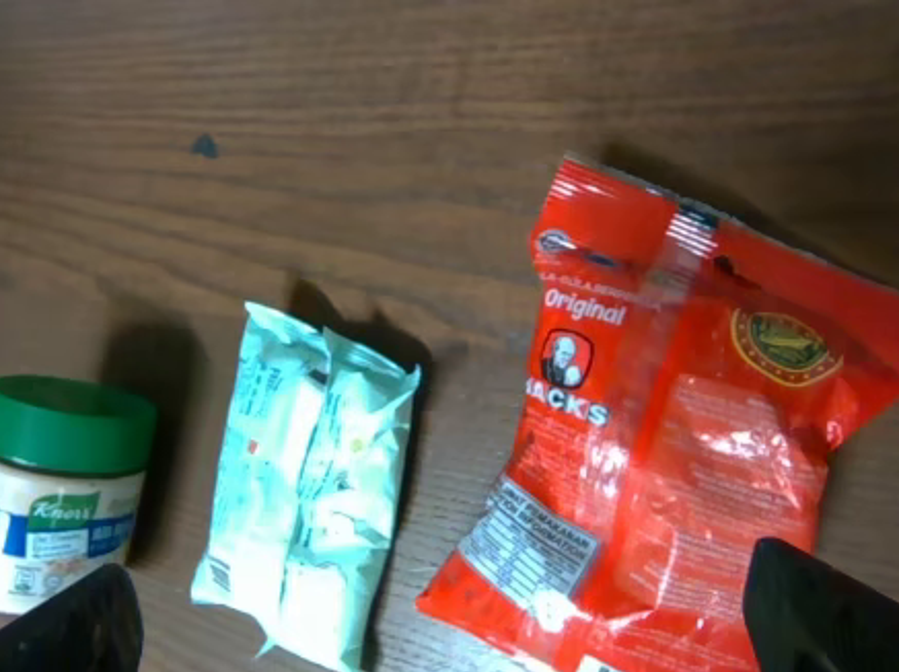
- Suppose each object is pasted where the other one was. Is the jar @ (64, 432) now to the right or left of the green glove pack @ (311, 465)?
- right
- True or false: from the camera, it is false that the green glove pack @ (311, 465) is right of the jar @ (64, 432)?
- false
